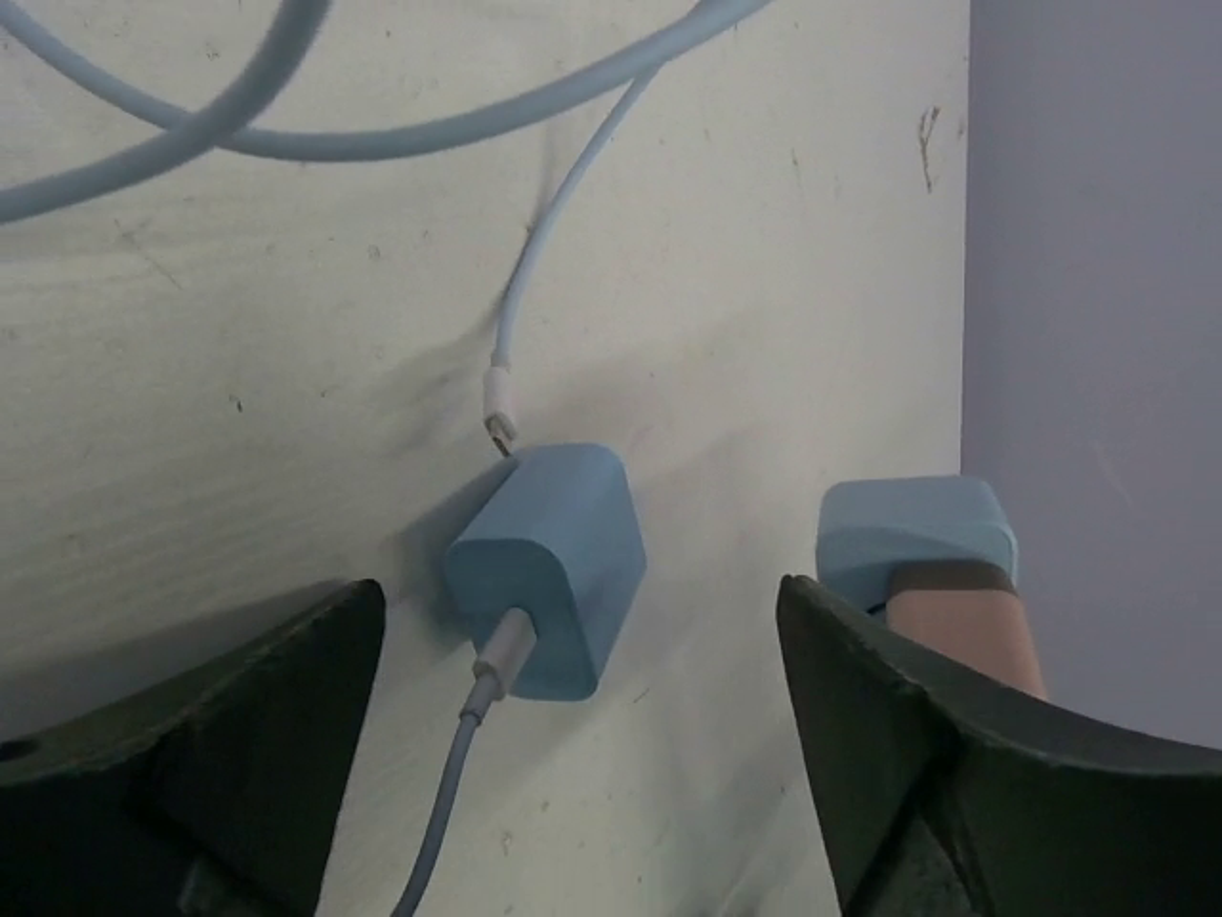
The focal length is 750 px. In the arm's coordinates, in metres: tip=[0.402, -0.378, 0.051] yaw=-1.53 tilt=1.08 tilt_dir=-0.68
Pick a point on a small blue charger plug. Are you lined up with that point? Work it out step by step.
Small blue charger plug: at (548, 570)
Where the gripper would land if lowered vertically: (573, 585)
Offset right in the image ≈ -0.004 m
Offset up in the image ≈ 0.004 m
Image right, in the arm's axes = (cos(yaw), sin(yaw)) = (cos(-1.53), sin(-1.53)) = (0.041, -0.999)
Image up, in the arm's axes = (-sin(yaw), cos(yaw)) = (0.999, 0.041)
Move = offset right × image right + offset up × image up = -0.004 × (0.041, -0.999) + 0.004 × (0.999, 0.041) = (0.004, 0.004) m
New position = tip + move = (0.402, -0.378) + (0.004, 0.004) = (0.406, -0.374) m
Length of the move = √(0.004² + 0.004²) = 0.006 m
Lined up (within 0.02 m)? 0.006 < 0.02, so yes
